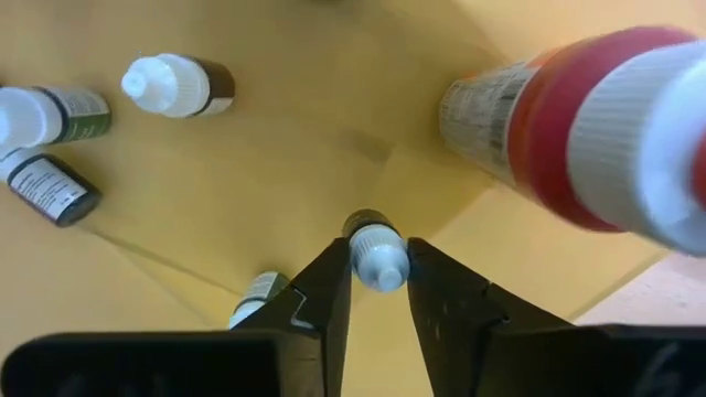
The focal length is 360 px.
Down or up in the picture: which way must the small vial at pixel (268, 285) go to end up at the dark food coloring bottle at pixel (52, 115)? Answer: Up
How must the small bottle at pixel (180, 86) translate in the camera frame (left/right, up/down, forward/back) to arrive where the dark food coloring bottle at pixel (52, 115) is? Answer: Left 0.050m; down 0.003m; forward 0.019m
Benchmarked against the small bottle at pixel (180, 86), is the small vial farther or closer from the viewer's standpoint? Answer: Farther
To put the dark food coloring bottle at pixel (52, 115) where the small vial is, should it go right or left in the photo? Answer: Right
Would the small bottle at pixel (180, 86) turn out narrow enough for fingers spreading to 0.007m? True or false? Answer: False
